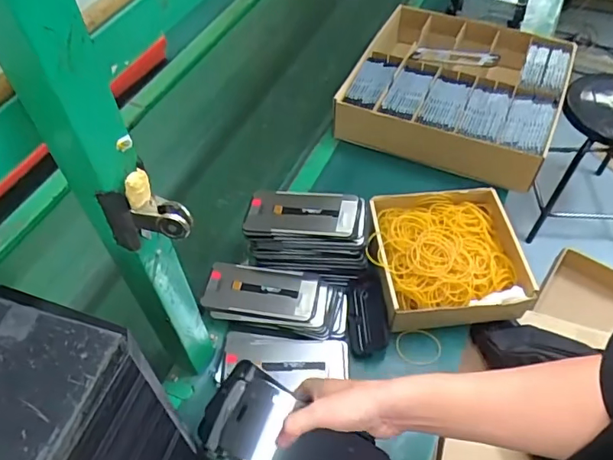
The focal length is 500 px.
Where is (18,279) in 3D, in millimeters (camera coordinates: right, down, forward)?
(-466, 80, 812)

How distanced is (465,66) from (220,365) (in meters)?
0.690

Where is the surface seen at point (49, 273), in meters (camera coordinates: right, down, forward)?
(-0.427, 0.073, 0.833)

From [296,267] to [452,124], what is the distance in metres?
0.363

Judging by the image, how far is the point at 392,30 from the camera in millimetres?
1089

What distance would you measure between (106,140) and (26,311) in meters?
0.126

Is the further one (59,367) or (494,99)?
(494,99)

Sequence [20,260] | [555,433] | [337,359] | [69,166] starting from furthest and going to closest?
[20,260] → [337,359] → [555,433] → [69,166]

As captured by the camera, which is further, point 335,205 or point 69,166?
point 335,205

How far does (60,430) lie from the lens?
276mm

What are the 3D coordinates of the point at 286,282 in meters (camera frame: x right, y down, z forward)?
(-0.030, 0.078, 0.743)

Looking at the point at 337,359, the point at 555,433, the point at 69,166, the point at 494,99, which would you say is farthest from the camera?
the point at 494,99

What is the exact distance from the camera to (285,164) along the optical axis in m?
1.034

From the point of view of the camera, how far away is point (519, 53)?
102.6 centimetres

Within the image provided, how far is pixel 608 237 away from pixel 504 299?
1.372m

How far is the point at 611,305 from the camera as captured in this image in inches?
51.67

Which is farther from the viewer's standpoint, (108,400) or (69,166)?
(69,166)

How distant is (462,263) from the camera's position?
2.221 ft

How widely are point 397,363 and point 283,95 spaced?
0.628m

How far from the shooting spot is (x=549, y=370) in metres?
0.437

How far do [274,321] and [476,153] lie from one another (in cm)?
43.1

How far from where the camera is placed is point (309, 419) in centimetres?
47.3

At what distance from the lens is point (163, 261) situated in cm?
56.4
